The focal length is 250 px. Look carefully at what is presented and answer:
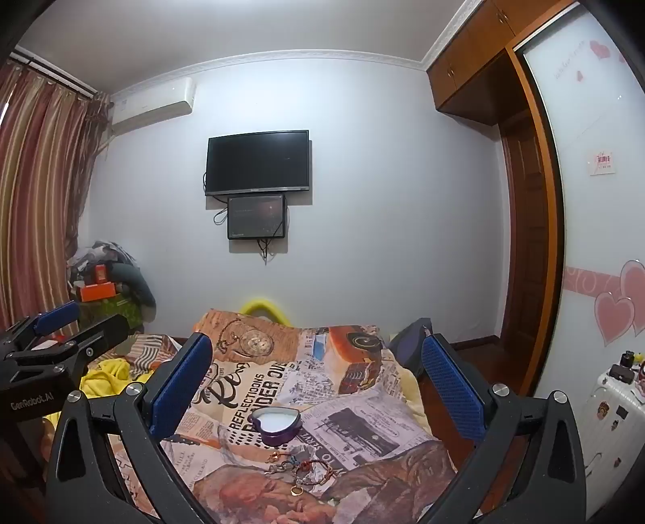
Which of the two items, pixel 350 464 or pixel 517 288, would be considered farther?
pixel 517 288

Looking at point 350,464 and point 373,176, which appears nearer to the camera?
point 350,464

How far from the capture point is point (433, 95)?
5.186 feet

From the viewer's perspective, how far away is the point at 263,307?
171.0cm

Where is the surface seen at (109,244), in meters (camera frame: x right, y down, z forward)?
(-1.587, -0.173, 1.431)

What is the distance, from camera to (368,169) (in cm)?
165.7

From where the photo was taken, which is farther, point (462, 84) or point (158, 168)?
point (158, 168)

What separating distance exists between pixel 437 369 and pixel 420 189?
6.078ft

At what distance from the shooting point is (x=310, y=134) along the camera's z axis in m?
1.618

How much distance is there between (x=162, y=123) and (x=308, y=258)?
1.705 meters

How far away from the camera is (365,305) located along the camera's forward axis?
5.779 feet

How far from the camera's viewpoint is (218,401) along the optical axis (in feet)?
1.625

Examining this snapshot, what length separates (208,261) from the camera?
1.692 m

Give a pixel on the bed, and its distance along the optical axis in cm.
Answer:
[363, 407], 49.0 cm

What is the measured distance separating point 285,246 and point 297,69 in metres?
1.474

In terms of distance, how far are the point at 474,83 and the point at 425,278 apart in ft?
4.970

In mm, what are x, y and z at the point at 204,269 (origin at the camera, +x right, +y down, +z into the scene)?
(-799, 19, 1696)

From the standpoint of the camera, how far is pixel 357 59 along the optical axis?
1549mm
